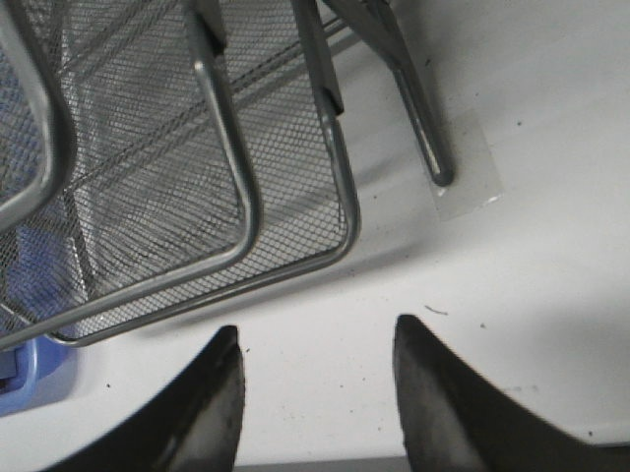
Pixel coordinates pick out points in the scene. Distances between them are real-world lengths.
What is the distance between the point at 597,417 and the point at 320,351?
12.5 cm

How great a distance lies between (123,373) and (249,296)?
0.135 m

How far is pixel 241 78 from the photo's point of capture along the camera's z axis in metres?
0.285

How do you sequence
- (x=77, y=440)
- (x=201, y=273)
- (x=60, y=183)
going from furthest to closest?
(x=77, y=440) → (x=201, y=273) → (x=60, y=183)

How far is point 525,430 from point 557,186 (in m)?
0.152

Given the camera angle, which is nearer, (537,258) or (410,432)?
(410,432)

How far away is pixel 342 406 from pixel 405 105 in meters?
0.151

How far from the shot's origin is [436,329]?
220 millimetres

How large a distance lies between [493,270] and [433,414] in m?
0.137

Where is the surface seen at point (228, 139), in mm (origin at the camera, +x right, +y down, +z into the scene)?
(-22, -23, 128)

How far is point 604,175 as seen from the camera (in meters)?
0.187

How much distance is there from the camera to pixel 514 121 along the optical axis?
0.680 feet

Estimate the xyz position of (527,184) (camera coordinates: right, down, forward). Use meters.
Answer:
(0.089, -0.017, 0.202)

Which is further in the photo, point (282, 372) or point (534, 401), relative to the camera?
point (282, 372)

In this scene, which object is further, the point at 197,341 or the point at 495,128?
the point at 197,341

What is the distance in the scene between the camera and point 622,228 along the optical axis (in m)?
0.182

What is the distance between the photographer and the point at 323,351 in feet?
0.833

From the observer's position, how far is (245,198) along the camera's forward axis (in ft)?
0.429

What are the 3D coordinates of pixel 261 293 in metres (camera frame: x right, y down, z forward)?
(-0.030, 0.040, 0.282)

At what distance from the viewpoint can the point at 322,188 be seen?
0.262 m

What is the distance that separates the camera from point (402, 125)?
23.7 cm

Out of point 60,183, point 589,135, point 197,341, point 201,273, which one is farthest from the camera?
point 197,341

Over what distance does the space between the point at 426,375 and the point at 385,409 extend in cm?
15.9
